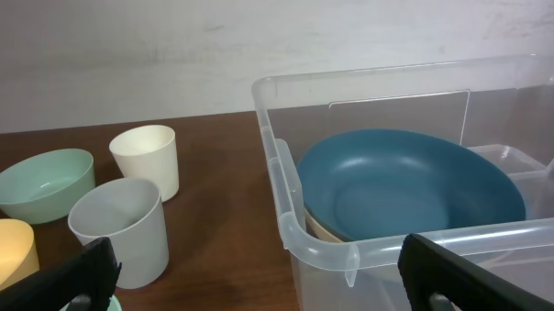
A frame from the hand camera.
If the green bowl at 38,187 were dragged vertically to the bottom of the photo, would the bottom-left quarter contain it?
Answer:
yes
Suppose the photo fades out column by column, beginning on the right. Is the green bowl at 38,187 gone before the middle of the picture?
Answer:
no
